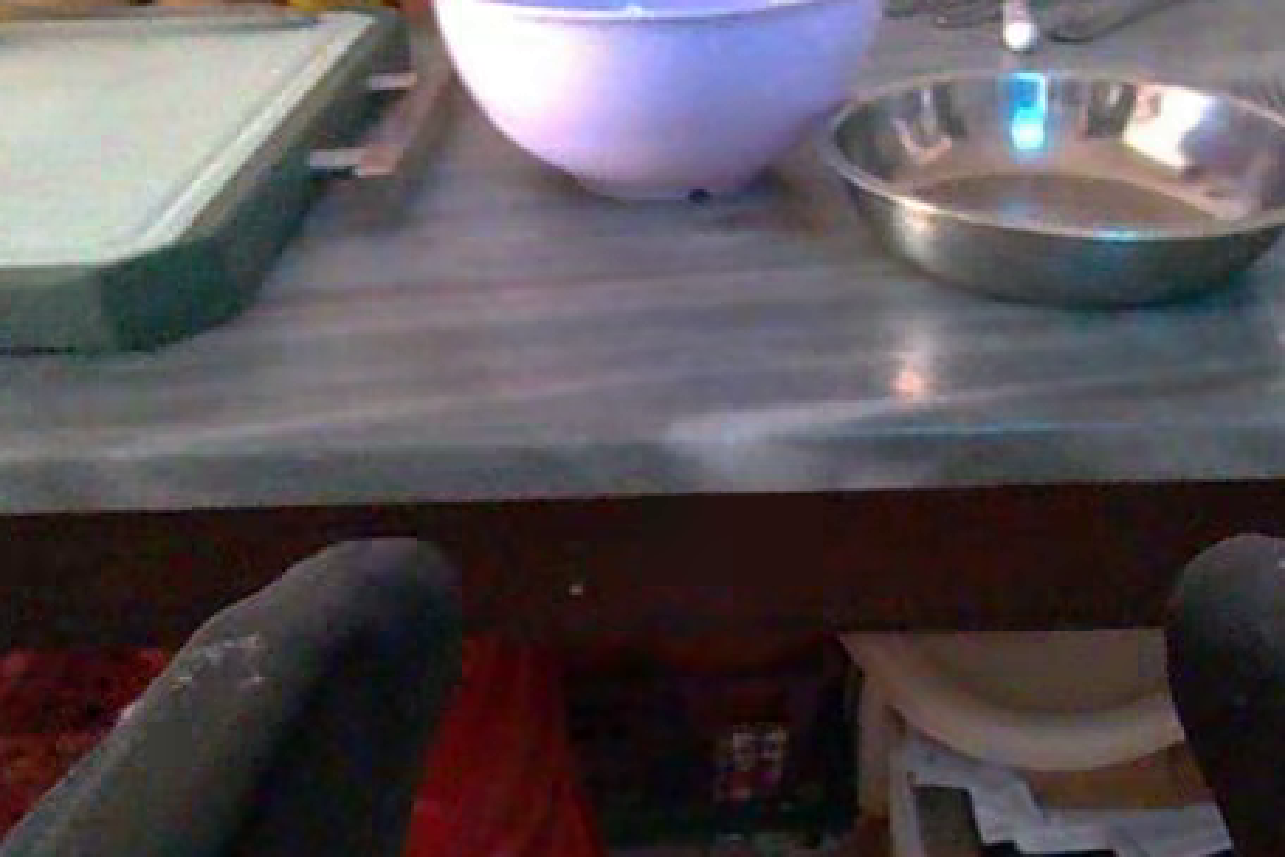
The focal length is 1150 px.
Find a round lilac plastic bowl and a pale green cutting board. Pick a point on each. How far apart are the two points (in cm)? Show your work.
Round lilac plastic bowl: at (655, 60), depth ≈ 30.3 cm
Pale green cutting board: at (52, 187), depth ≈ 32.4 cm
Gap in the image plane ≈ 17.6 cm
Depth gap = 32.4 − 30.3 = 2.1 cm
Total distance = √(gap in the image plane² + depth gap²) = √(17.6² + 2.1²) = 17.7 cm
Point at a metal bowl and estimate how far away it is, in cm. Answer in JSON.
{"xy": [1066, 190], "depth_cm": 35.2}
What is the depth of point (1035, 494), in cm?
26.2
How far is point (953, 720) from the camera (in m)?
0.742
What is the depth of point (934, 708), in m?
0.748
